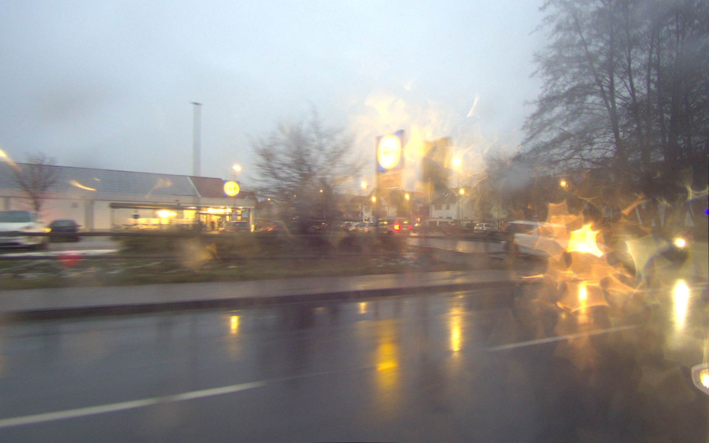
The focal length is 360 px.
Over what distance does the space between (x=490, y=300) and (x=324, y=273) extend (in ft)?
27.8

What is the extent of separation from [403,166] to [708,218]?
27.9m

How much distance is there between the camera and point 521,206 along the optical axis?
25.6m

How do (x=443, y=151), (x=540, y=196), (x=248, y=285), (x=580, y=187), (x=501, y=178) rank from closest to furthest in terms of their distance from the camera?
(x=248, y=285), (x=443, y=151), (x=580, y=187), (x=501, y=178), (x=540, y=196)

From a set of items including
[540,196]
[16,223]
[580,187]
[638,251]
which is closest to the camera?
[16,223]

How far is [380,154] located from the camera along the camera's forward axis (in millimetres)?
19998

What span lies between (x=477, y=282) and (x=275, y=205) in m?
11.0

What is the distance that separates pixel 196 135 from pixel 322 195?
19.7 ft

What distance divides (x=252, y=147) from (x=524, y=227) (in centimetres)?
1216

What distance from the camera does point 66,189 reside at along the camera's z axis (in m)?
36.4

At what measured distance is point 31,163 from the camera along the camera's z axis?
84.4ft

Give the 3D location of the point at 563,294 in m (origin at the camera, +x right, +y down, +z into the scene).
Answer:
(8.10, 2.64, 14.29)

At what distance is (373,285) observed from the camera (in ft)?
27.9

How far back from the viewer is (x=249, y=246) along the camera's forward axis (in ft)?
52.5

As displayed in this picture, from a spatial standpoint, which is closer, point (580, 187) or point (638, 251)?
point (638, 251)

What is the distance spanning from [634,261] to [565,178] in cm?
528

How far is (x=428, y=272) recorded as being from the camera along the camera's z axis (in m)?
10.5

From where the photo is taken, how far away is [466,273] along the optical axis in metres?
10.6

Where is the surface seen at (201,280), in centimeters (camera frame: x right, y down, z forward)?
(-366, 127, 856)

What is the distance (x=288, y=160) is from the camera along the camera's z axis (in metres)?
15.0

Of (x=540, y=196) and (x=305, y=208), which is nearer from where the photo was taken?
(x=305, y=208)

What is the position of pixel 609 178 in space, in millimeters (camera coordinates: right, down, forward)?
(13574, -2380, 19588)

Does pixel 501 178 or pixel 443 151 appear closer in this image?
pixel 443 151
